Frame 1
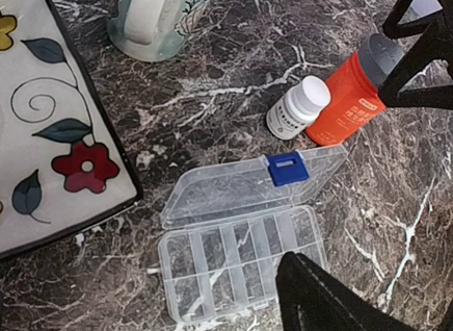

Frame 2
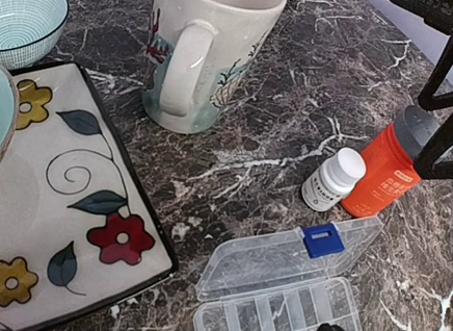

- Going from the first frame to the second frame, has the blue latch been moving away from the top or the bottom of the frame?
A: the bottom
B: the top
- B: the top
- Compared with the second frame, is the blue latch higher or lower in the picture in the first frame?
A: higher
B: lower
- A: higher
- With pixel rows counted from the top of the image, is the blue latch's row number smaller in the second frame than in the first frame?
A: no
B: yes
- A: no
